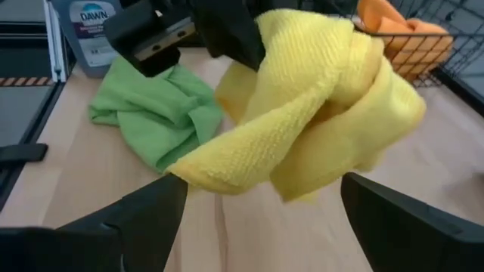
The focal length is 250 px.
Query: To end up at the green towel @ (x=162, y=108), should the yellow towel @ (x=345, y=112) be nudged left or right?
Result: left
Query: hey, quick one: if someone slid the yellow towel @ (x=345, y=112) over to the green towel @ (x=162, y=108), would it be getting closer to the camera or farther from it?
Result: farther
